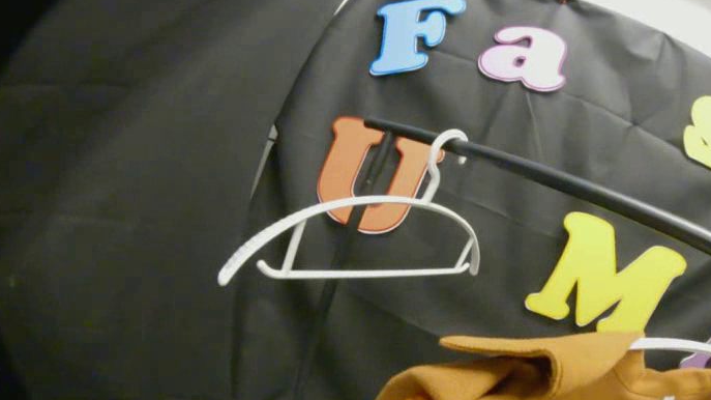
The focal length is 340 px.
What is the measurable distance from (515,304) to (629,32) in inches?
33.21

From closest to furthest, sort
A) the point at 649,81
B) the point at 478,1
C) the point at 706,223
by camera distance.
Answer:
1. the point at 706,223
2. the point at 649,81
3. the point at 478,1

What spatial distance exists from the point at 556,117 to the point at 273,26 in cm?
73.3

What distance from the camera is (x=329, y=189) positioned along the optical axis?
0.815m

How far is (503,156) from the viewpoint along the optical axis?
0.254 m

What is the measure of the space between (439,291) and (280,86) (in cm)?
67.7

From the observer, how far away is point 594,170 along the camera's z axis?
1.783 ft

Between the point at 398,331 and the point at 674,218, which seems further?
the point at 398,331

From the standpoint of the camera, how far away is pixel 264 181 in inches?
35.02

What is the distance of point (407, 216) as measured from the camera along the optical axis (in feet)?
2.365

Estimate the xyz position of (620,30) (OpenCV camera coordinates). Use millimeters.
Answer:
(607, -542, 530)

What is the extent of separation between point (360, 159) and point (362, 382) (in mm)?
640

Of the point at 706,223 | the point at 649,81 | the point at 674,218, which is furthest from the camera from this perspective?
the point at 649,81

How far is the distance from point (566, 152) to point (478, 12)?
1.686ft

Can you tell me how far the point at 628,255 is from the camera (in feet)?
1.567

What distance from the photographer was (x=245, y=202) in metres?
0.810

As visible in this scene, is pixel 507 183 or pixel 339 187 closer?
pixel 507 183

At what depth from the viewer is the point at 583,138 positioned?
0.564 m

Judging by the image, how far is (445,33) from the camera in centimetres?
75.2

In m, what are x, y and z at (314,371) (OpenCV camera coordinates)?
(-0.151, 0.531, 0.811)

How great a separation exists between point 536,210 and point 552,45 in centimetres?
48.3

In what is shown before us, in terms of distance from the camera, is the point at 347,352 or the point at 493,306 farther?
the point at 347,352

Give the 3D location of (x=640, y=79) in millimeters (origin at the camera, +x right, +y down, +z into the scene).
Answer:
(614, -361, 501)
